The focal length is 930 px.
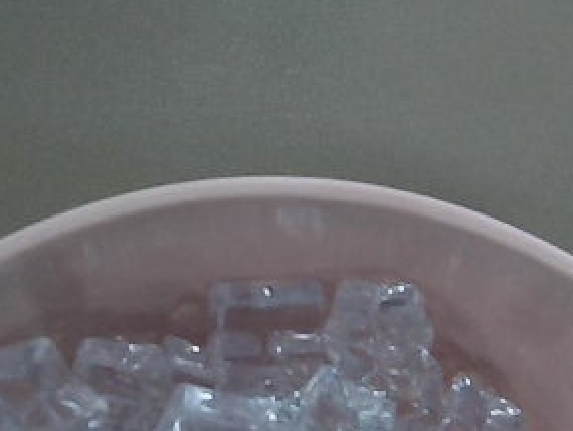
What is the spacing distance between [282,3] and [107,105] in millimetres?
58

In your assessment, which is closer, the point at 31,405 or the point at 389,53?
the point at 31,405

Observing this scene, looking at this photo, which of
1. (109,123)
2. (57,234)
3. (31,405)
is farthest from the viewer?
(109,123)

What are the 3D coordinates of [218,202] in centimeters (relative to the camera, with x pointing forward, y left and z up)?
(15.5, 1.1, 0.2)

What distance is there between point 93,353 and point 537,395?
0.308ft

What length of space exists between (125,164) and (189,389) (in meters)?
0.083

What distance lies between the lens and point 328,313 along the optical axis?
0.191 meters

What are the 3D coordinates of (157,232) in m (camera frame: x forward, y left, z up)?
(0.161, 0.022, -0.003)

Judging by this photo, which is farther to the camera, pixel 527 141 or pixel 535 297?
pixel 527 141

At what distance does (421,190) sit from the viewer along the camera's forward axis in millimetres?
262

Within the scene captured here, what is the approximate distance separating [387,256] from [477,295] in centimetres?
1.9

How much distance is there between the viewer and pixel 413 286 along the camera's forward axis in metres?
0.180

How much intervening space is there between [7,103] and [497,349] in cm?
14.9

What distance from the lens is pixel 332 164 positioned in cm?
26.1

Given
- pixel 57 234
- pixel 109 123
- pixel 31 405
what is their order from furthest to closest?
1. pixel 109 123
2. pixel 31 405
3. pixel 57 234

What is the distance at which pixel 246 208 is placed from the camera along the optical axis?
159mm

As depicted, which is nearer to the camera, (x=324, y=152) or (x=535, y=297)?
(x=535, y=297)

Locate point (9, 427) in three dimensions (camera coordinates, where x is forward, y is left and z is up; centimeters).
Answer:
(18.7, 5.7, -4.4)

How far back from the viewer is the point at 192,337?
0.644ft

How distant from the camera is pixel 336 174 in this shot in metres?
0.261

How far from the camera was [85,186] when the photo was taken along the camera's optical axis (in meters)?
0.255

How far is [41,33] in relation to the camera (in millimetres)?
260
